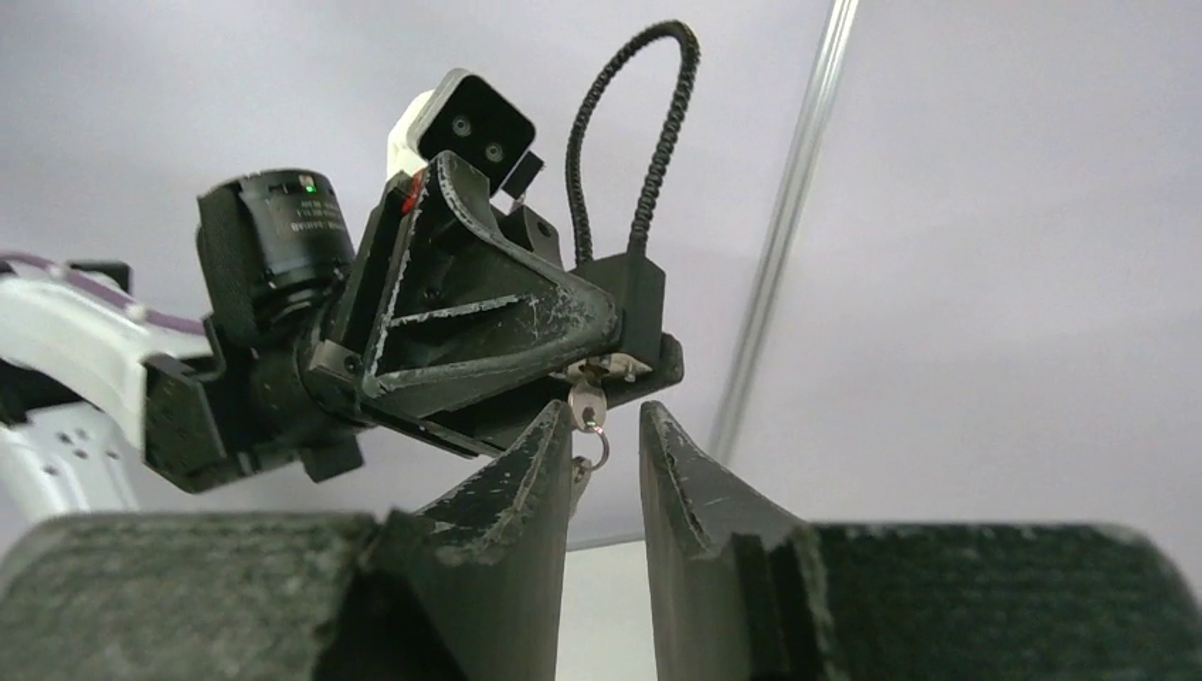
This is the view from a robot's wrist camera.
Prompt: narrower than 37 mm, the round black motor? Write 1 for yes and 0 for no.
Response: 0

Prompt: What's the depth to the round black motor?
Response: Somewhere near 261 mm.

